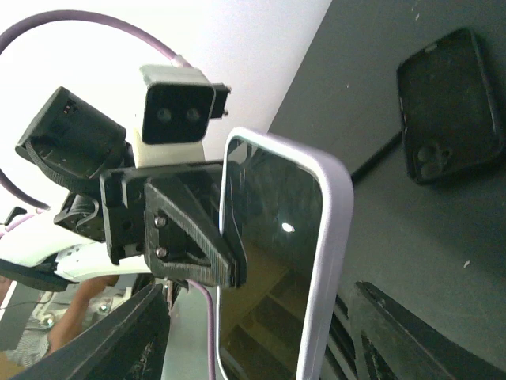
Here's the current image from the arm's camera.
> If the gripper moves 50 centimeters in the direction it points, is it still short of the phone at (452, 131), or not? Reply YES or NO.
NO
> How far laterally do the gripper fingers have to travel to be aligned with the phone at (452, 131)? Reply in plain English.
Looks like 17.2 centimeters to the right.
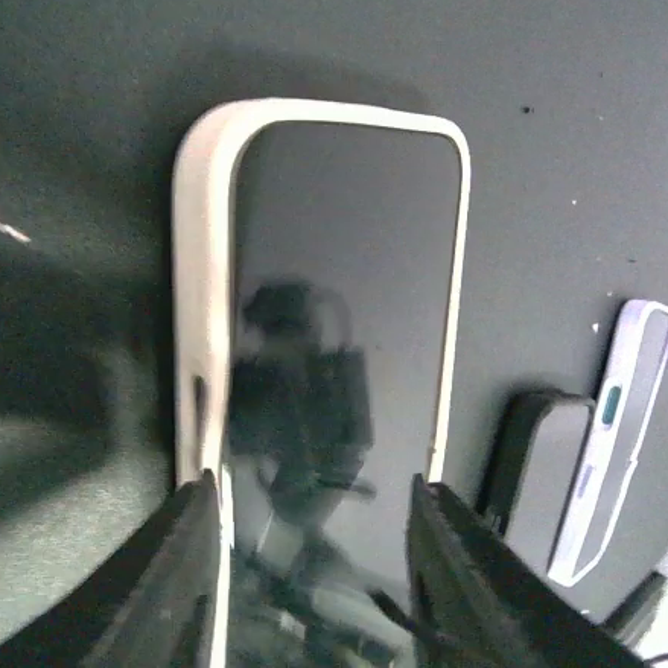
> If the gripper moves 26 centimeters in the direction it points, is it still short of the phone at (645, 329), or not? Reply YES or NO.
NO
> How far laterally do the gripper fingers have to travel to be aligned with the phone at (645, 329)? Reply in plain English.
Looks like 16.0 centimeters to the right.
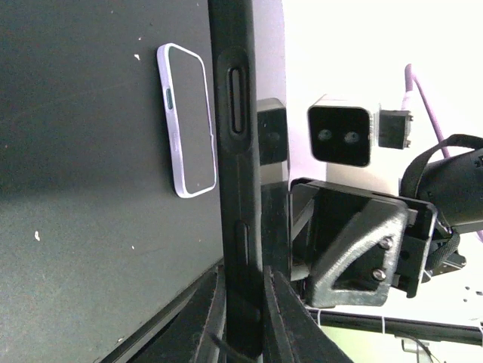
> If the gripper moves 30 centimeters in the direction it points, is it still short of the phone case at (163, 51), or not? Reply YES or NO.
NO
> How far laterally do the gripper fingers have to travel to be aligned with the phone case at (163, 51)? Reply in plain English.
Looks like 7.7 centimeters to the left.
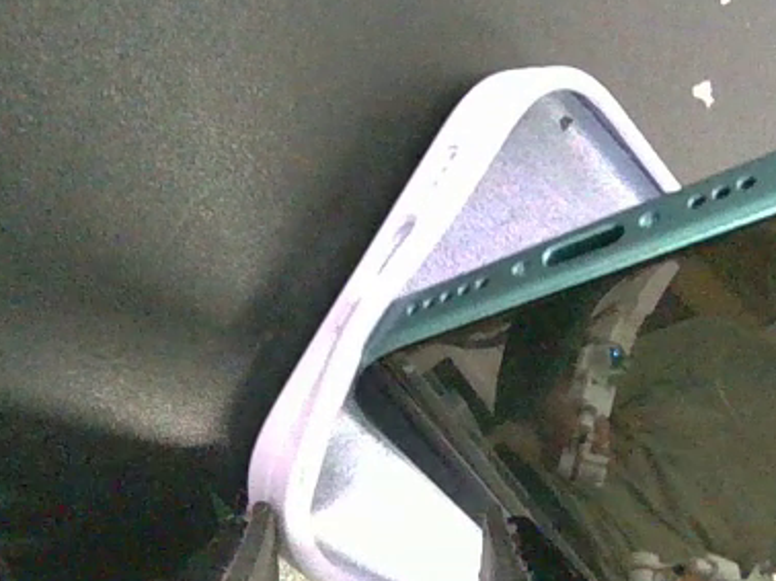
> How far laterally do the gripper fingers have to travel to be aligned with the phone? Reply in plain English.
Looks like 3.6 centimeters to the right.
